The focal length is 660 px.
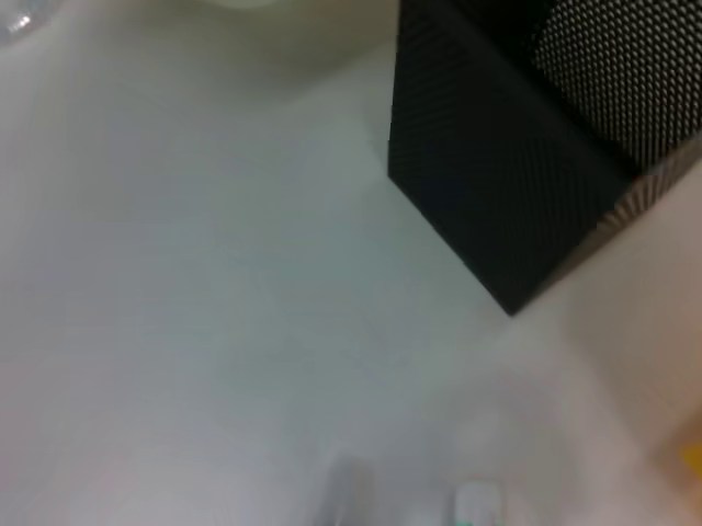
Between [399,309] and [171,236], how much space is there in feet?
0.28

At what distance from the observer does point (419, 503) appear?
21.2 cm

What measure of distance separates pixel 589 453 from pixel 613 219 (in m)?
0.09

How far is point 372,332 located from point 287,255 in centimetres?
4.1

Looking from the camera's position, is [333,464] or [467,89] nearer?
[467,89]

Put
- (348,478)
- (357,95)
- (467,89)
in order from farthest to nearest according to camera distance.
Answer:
(357,95) → (348,478) → (467,89)

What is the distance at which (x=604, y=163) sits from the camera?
135 millimetres

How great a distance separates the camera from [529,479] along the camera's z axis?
0.21m

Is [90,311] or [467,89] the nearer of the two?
[467,89]

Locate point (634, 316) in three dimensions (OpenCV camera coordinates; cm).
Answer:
(9.6, 1.8, 23.2)

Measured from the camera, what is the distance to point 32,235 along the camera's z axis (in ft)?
0.79

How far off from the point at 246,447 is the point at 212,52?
153mm

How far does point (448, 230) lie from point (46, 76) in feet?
0.55

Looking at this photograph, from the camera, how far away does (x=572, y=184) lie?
0.15 m

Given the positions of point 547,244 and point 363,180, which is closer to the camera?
point 547,244

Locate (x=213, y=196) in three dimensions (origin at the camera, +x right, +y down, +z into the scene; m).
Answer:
(-0.054, -0.025, 0.246)

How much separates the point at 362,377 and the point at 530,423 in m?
0.06

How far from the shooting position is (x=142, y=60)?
10.38 inches

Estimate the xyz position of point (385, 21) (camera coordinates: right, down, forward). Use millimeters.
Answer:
(11, -98, 269)

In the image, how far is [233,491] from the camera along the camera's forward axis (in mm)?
213

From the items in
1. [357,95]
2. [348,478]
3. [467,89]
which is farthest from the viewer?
[357,95]

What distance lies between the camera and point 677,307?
0.23m

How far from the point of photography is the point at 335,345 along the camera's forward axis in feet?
0.75
